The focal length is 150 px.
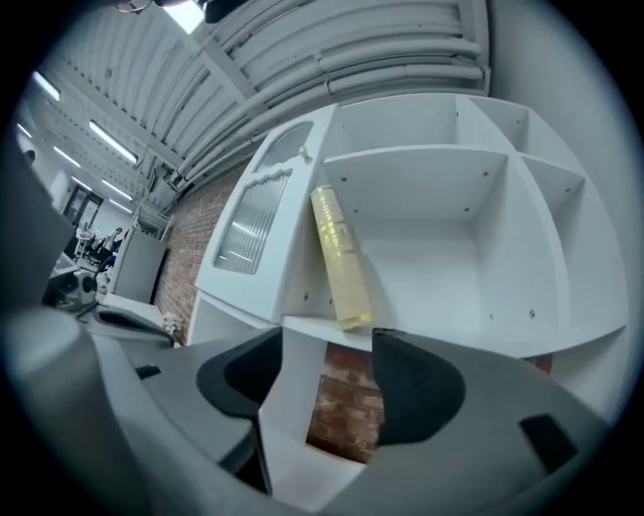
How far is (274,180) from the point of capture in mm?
339

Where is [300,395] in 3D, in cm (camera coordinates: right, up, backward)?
(-4.8, -30.3, -25.9)

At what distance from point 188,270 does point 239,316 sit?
128.7cm

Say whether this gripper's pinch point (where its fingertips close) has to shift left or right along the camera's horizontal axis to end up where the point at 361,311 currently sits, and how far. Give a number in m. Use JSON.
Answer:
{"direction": "right", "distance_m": 0.051}

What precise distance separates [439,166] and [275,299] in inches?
15.29

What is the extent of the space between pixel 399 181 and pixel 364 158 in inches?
3.93

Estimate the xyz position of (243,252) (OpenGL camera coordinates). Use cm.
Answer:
(-16.3, 0.8, -29.0)

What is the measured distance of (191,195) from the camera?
6.595ft

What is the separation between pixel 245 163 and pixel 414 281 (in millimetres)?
1775

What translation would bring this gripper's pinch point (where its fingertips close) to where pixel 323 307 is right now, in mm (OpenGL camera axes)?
(9, -49, -183)

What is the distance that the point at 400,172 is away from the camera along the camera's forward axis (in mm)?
280

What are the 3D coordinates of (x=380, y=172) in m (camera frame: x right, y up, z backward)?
(0.127, 0.181, -0.295)

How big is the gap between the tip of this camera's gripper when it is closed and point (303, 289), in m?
0.142

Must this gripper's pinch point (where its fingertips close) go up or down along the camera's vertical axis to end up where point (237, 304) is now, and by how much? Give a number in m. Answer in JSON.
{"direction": "down", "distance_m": 0.030}

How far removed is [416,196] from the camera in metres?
0.330

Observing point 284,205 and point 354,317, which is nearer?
point 354,317

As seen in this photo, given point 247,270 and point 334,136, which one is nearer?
point 247,270

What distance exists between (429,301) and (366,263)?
0.653 feet

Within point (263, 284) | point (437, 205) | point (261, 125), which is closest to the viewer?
point (263, 284)

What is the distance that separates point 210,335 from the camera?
0.337 metres

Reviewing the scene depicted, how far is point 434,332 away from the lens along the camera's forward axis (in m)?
0.304

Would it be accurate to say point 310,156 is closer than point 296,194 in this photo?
No

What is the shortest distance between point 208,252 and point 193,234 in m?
1.379

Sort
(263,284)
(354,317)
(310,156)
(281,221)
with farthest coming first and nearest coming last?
1. (310,156)
2. (281,221)
3. (263,284)
4. (354,317)

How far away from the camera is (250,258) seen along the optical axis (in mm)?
271

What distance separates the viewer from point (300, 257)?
0.242 meters

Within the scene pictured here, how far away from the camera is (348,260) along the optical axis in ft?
0.624
